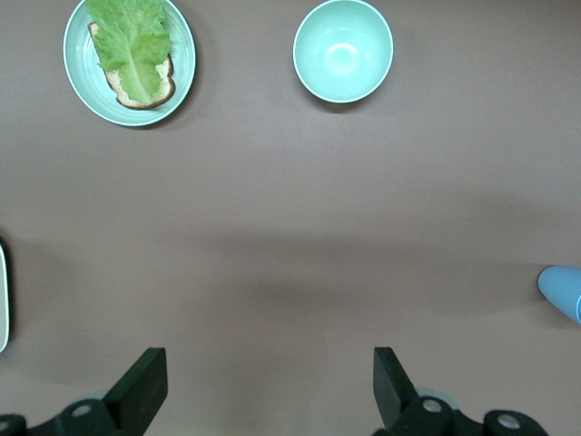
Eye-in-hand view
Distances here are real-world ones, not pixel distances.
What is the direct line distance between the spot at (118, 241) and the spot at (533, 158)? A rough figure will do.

68 centimetres

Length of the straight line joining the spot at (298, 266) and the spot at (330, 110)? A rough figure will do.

25 centimetres

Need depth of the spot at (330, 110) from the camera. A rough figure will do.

54 centimetres

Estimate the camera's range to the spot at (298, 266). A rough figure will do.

58 centimetres

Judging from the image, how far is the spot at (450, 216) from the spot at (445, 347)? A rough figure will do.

22 centimetres

